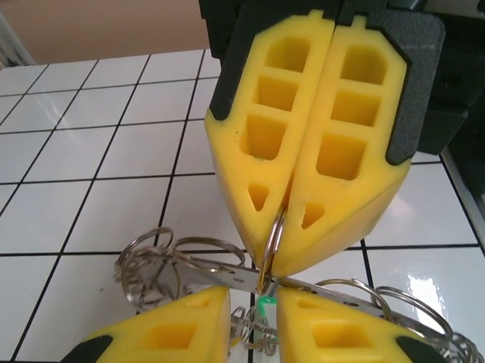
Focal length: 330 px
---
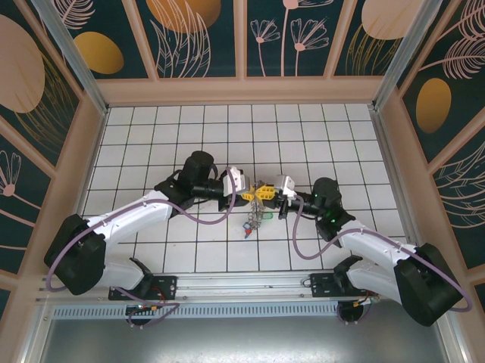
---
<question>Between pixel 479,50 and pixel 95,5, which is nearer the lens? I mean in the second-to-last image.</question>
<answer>Pretty sure it's pixel 479,50.</answer>
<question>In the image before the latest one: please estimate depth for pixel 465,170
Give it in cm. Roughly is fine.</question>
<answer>The depth is 33 cm.</answer>
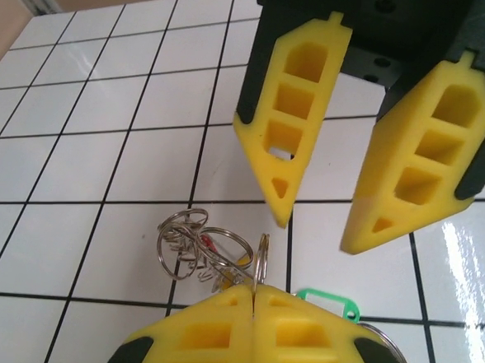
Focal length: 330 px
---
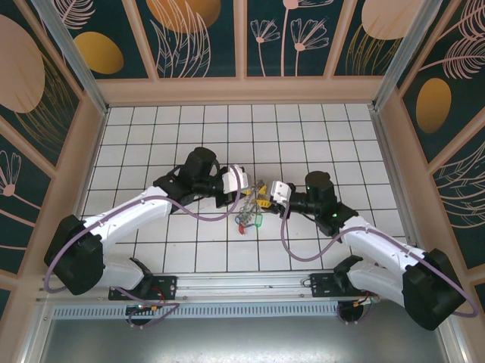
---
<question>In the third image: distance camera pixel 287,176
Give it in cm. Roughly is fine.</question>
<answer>Around 10 cm.</answer>
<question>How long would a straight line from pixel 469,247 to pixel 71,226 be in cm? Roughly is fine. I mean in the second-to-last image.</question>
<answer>Close to 37 cm.</answer>
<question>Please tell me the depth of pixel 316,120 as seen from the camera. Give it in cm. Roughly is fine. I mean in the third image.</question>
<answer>Maybe 9 cm.</answer>
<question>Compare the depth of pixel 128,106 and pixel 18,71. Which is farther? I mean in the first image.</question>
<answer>Pixel 18,71, it's more distant.</answer>
